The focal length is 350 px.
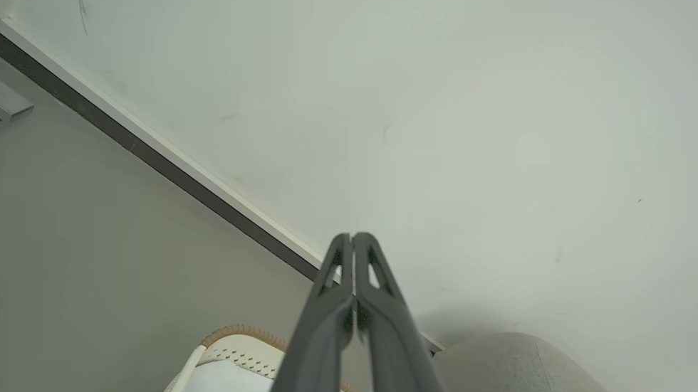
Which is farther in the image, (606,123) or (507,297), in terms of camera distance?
(507,297)

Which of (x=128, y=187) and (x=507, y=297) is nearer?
(x=128, y=187)

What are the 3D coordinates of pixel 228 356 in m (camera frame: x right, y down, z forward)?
(-0.162, 0.217, 0.452)

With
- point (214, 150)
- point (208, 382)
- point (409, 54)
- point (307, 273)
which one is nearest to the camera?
point (208, 382)

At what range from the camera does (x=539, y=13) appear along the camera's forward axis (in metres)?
0.467

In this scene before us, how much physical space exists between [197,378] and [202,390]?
0.64 inches

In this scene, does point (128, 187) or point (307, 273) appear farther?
point (307, 273)

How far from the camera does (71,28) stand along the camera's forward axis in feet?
1.765

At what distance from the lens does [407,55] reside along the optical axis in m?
0.513

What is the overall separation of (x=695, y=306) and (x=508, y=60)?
686mm

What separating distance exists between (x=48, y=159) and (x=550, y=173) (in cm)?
80.7

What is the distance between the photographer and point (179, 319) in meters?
0.525

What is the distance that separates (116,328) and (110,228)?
0.530ft

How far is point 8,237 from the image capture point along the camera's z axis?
0.428 metres

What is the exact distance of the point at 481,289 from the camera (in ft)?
2.418

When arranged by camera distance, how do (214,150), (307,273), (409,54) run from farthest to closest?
(307,273) → (214,150) → (409,54)

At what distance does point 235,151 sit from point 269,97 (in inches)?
4.85

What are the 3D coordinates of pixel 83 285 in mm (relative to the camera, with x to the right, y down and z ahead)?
(-366, 123, 458)

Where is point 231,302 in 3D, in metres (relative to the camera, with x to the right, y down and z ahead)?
(-0.208, 0.189, 0.605)

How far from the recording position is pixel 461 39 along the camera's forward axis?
1.619 ft

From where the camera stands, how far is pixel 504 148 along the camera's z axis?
56.8cm

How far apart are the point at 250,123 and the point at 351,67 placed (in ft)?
0.640

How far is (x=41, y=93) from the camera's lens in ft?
1.898
